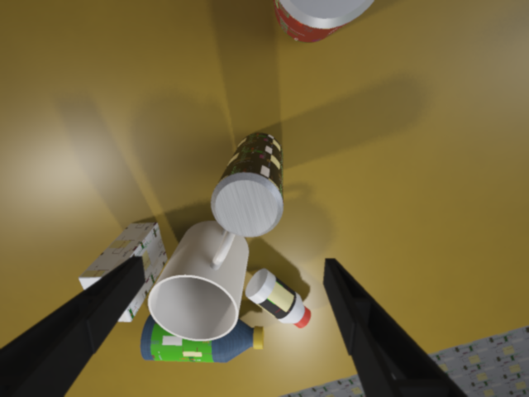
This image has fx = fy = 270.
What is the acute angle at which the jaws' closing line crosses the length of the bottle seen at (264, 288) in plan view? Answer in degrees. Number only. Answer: 42
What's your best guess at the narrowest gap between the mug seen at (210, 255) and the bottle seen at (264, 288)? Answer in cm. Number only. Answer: 2.0
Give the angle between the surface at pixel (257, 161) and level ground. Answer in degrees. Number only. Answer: 90
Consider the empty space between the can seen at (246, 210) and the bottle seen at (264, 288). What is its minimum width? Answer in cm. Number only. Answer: 13.0
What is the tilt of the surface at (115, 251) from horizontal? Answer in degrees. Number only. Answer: 90
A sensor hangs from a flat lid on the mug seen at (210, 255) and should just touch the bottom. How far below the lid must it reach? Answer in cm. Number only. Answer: 9.9
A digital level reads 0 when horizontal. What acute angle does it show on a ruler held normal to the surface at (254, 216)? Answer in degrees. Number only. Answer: 90
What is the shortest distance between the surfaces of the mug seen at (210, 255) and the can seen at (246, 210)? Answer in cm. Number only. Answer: 3.6
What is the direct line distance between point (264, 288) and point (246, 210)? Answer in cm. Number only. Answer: 19.0
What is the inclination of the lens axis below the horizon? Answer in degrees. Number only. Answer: 64
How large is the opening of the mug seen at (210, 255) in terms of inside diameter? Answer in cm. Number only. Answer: 9.0
